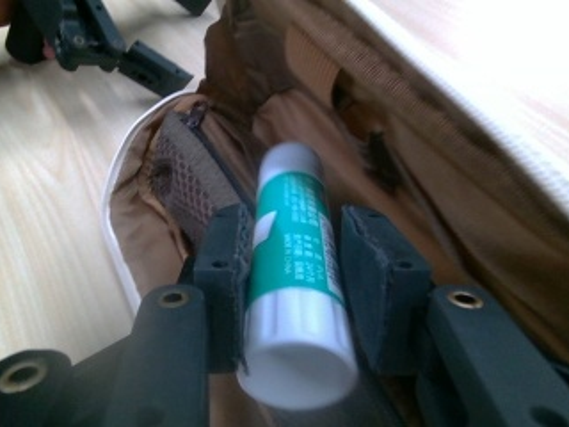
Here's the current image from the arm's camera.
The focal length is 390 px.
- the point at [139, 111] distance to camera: 25.1cm
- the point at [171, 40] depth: 29.5cm
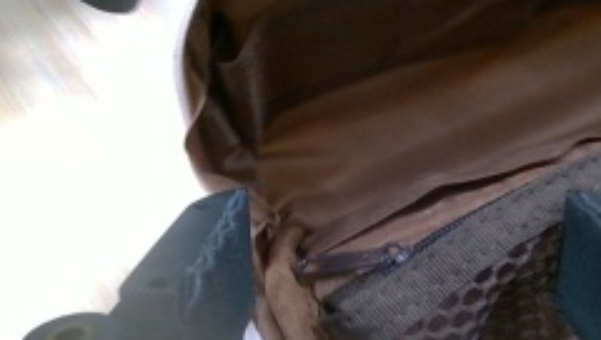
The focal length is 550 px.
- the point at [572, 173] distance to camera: 11.1cm
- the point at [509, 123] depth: 18.3cm
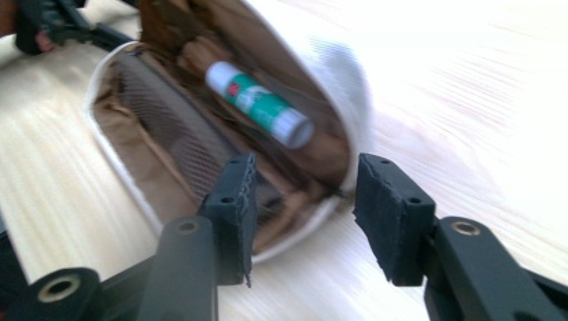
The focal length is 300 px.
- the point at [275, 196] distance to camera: 17.3cm
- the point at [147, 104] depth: 21.5cm
